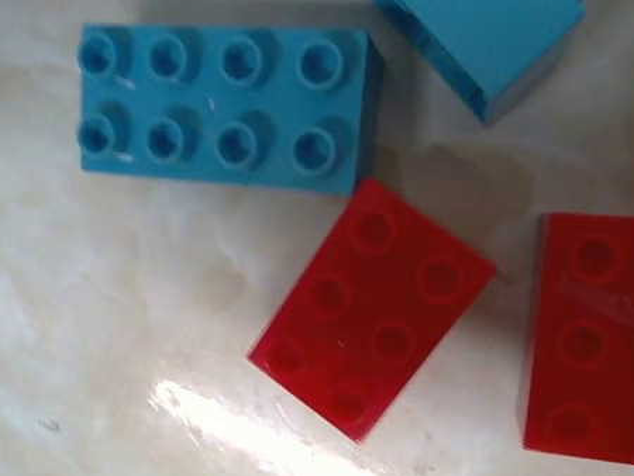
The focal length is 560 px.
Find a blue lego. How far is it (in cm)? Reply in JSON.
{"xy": [227, 106], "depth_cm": 11.3}
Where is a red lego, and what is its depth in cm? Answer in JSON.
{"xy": [389, 279], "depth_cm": 11.3}
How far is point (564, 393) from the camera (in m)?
0.107
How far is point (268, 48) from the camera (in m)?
0.109
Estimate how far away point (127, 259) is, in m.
0.147
